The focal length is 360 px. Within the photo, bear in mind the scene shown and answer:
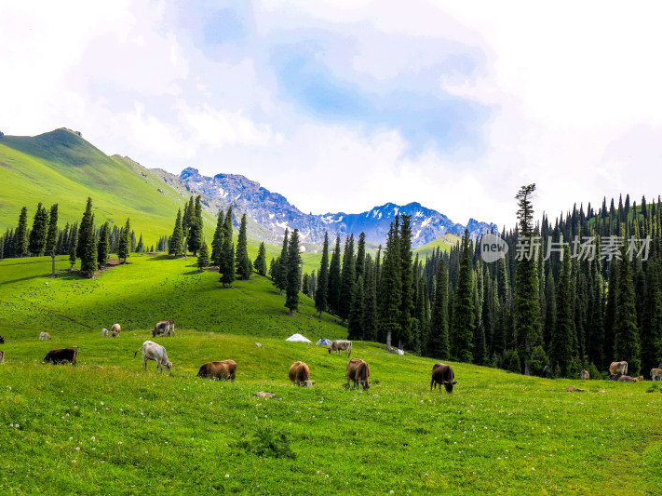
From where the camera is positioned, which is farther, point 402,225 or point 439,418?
point 402,225

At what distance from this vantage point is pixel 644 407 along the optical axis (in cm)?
2316

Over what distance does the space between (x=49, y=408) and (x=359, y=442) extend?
38.7 feet

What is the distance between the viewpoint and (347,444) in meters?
14.3

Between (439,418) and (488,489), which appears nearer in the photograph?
(488,489)

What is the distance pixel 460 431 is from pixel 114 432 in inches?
557

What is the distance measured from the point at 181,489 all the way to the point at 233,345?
2851cm

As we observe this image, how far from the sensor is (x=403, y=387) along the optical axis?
28.4 meters

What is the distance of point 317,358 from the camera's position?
4045 centimetres

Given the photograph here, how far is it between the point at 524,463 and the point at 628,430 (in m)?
8.23

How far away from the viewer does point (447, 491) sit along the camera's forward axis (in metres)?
11.5

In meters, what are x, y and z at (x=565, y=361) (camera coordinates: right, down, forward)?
(46.23, 22.58, 73.97)

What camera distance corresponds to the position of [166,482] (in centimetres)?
1048

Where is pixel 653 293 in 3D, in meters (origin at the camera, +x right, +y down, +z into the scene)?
(65.68, 9.44, 77.34)

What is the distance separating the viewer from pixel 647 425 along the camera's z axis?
1874 centimetres

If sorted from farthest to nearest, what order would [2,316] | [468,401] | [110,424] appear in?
1. [2,316]
2. [468,401]
3. [110,424]

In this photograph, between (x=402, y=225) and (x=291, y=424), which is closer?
(x=291, y=424)

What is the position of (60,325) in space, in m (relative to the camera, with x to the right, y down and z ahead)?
(-52.76, 15.12, 68.08)

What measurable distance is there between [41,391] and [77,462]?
531cm

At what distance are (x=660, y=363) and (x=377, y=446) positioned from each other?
80895 millimetres

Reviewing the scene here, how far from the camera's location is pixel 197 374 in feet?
77.3

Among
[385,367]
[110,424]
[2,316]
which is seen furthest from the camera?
[2,316]

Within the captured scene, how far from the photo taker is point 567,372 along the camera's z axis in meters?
72.4
